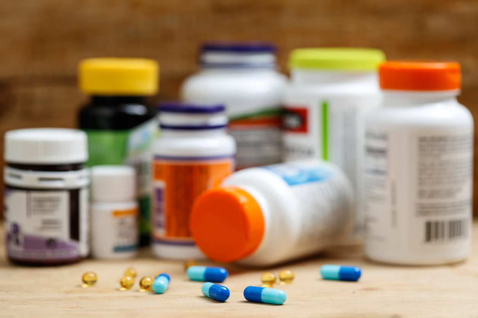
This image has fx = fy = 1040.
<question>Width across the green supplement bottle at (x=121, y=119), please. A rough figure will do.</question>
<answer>About 46 mm, judging by the image.</answer>
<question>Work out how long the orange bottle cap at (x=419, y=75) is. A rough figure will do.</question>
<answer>Roughly 44 mm at its longest.</answer>
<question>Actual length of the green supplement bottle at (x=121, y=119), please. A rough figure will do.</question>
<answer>I'd put the green supplement bottle at (x=121, y=119) at 114 mm.</answer>
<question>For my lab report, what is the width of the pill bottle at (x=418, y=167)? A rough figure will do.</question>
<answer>roughly 59 mm</answer>
